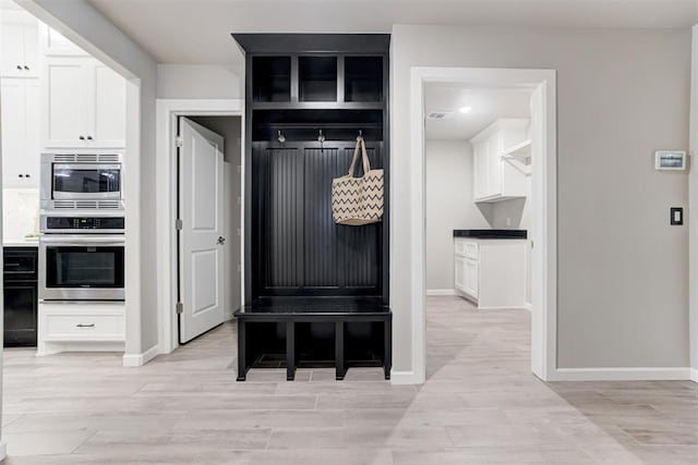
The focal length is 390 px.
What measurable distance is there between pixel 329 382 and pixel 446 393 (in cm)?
76

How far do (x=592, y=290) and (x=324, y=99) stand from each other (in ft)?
7.88

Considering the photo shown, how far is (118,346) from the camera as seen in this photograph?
332 cm

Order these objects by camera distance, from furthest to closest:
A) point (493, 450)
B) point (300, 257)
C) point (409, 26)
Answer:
point (300, 257), point (409, 26), point (493, 450)

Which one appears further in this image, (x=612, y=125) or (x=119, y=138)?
(x=119, y=138)

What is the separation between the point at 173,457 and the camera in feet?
5.78

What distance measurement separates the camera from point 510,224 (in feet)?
18.9

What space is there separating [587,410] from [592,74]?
2169mm

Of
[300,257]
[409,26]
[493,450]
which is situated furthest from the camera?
[300,257]

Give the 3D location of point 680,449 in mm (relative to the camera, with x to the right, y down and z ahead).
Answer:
(1537, 1008, 1831)

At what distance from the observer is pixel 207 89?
334cm

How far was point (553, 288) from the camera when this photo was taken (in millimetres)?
2680

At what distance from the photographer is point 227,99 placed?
3.32 meters

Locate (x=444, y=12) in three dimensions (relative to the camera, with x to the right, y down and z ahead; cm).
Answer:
(60, -138, 247)

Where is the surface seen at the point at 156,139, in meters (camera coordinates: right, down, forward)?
(-1.61, -0.77, 3.29)

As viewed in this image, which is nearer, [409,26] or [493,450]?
[493,450]

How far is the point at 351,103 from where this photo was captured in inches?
109

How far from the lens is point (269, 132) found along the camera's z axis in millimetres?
3119

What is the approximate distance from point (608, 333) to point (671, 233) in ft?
2.71

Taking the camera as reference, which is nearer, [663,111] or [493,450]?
[493,450]

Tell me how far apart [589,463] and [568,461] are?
84mm

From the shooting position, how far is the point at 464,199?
6.40m

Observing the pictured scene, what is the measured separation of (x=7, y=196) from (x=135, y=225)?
189cm
